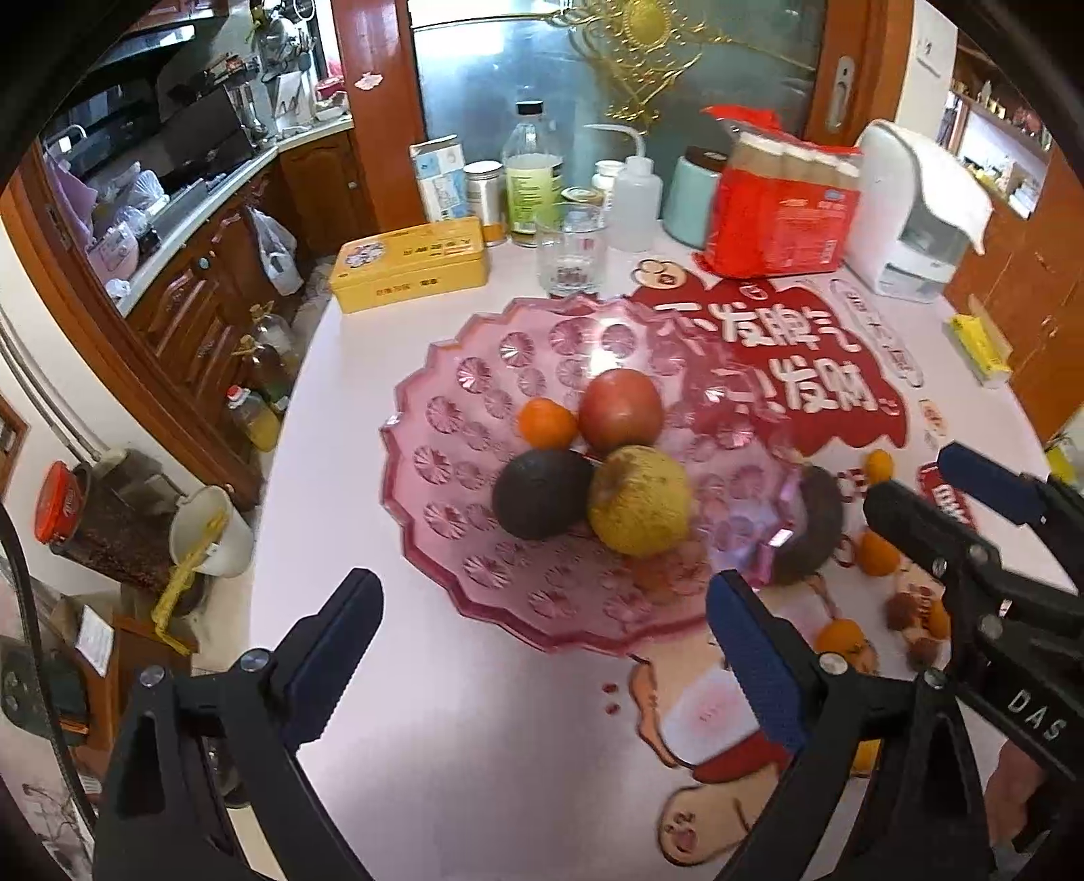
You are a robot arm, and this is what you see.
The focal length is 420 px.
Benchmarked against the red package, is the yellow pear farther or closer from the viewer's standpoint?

closer

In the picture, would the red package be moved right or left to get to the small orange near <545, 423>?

left

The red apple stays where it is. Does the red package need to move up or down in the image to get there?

down

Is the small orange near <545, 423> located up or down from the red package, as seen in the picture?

down

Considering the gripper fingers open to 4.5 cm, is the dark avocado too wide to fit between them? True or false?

true

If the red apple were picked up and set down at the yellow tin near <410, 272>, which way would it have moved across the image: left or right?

left

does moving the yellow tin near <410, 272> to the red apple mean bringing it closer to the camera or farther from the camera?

closer

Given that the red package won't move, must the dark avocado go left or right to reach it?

right

